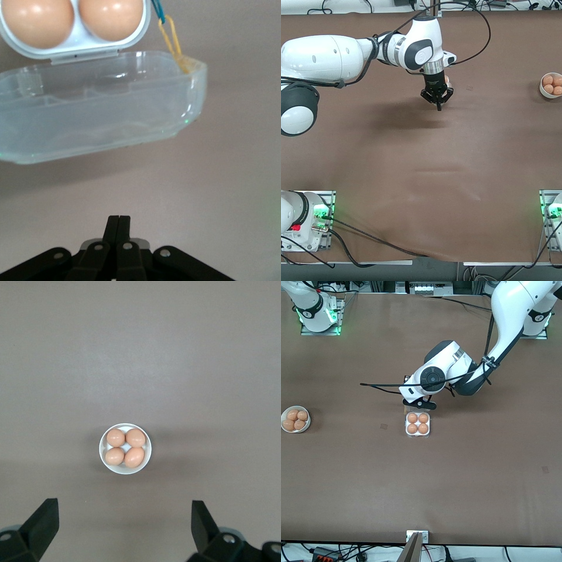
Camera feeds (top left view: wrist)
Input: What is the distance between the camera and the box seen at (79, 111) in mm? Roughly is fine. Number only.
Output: 145
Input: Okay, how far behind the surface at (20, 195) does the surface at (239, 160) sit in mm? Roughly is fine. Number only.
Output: 56
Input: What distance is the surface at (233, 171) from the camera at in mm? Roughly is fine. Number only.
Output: 315
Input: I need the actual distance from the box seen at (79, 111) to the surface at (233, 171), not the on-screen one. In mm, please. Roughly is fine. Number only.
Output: 246
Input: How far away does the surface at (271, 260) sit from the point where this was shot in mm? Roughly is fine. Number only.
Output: 482
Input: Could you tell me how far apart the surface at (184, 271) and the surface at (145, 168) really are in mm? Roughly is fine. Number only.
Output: 182
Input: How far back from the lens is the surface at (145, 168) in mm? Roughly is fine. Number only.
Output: 275
